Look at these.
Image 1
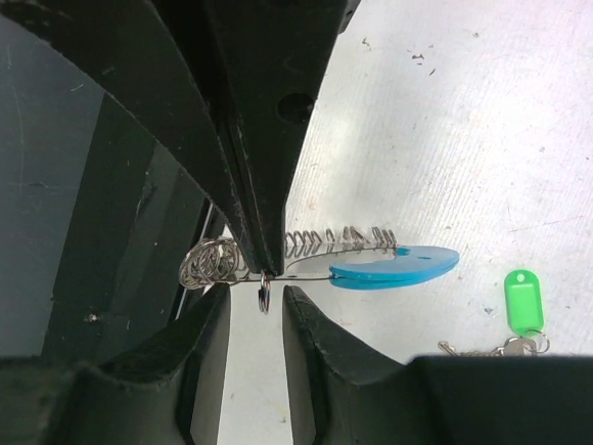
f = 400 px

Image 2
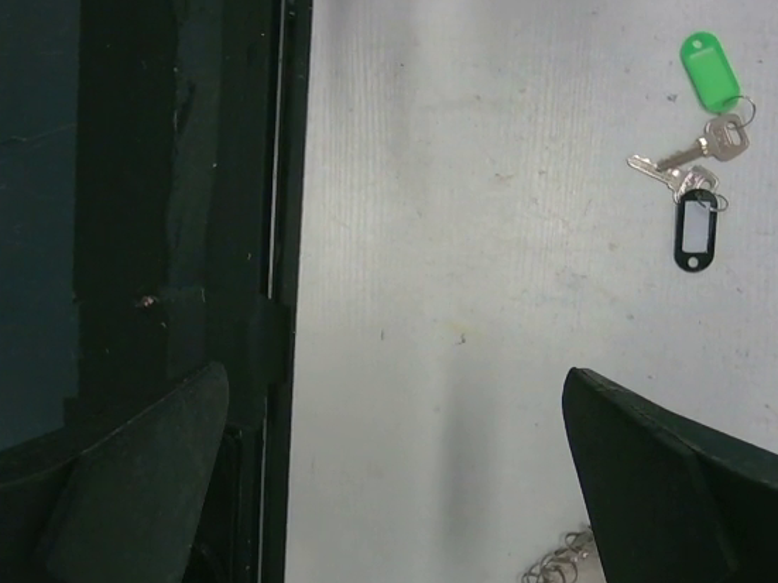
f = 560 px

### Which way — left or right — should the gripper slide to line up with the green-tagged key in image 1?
Right

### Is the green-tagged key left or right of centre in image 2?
Right

